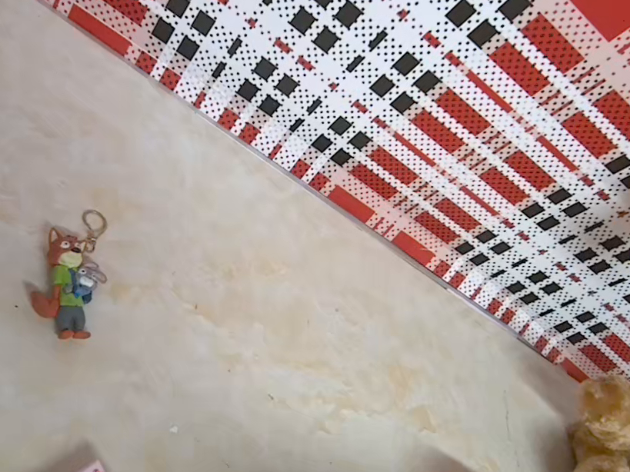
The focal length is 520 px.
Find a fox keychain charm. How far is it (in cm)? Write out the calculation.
Pixel: (76, 277)
Edge pixels: (47, 265), (103, 282)
Span in pixels = √((103 − 47)² + (282 − 265)²) = 59 px
Physical span ≈ 4.2 cm
Depth = focal length × physical span / span in pixels = 520 × 4.2 / 59 = 37.0 cm
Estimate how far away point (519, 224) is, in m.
0.674
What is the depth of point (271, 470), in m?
0.427
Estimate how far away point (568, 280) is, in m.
0.727
